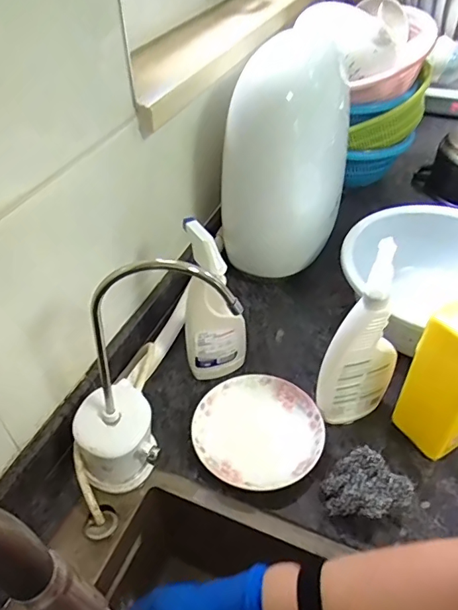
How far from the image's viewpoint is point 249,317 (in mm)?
832

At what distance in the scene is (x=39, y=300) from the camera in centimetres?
56.3

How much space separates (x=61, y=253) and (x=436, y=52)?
1.209 m

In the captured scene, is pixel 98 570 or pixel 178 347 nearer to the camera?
pixel 98 570

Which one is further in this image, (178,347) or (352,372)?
(178,347)

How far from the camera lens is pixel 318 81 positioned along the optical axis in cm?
73.5

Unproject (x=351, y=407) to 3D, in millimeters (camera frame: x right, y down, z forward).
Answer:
(166, 138, 658)

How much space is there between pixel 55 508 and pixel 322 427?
359 mm

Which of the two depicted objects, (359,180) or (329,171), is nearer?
(329,171)

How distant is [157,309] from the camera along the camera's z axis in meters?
0.830

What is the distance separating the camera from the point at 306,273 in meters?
0.895

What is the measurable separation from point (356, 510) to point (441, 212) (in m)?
0.528

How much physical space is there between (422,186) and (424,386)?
2.345ft

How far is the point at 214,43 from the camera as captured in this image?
0.781 meters

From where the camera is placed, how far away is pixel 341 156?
86.9 cm

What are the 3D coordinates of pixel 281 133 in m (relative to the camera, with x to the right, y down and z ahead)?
(0.080, -0.259, 0.738)

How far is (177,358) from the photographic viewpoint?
0.769 metres

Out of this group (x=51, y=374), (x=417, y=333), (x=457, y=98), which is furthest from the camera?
(x=457, y=98)

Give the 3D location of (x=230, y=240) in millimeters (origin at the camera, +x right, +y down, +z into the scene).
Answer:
(3, -117, 884)

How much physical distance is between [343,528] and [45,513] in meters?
0.367

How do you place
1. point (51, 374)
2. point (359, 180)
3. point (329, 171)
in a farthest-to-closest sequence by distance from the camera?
point (359, 180)
point (329, 171)
point (51, 374)

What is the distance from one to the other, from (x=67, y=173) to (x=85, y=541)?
0.423 metres

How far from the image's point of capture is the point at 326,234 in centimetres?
88.9
